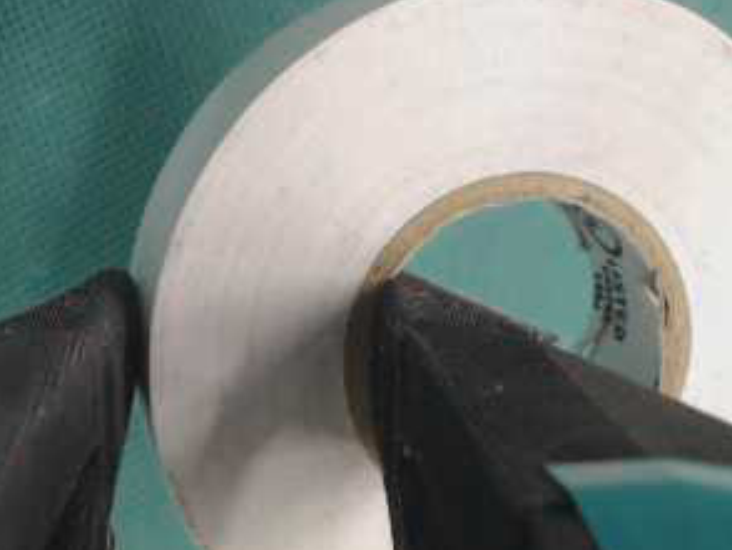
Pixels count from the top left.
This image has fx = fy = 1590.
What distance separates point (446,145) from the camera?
15 cm
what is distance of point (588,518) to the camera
8 cm
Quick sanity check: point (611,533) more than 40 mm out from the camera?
Yes
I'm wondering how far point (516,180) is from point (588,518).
7 cm
